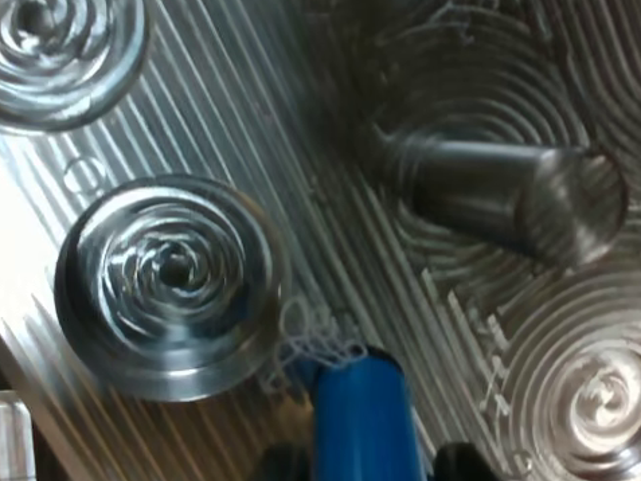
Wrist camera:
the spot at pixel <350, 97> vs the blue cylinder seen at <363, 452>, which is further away The spot at pixel <350, 97>
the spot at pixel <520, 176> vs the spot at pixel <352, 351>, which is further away The spot at pixel <352, 351>
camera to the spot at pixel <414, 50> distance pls 14.6 centimeters
